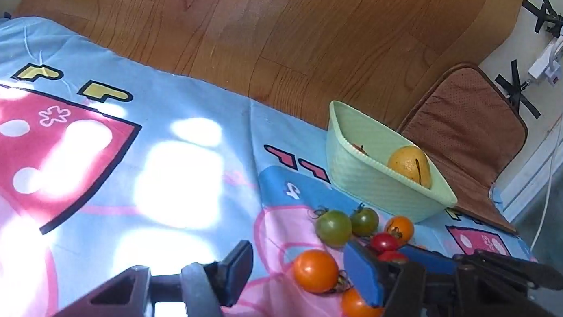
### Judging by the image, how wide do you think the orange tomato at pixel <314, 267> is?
3.0 centimetres

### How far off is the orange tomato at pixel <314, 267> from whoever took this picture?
18.9 centimetres

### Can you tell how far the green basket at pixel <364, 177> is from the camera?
30.6 centimetres

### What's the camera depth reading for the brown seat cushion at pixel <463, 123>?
53.9 centimetres

